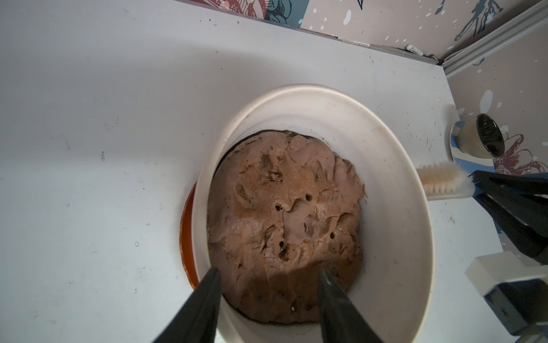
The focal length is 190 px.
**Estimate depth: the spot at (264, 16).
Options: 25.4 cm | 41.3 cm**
41.3 cm

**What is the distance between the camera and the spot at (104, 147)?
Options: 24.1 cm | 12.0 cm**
24.1 cm

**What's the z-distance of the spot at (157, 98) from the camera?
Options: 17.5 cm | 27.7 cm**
27.7 cm

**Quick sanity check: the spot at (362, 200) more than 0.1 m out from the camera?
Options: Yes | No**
Yes

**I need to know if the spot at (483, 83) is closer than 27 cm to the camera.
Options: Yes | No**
No

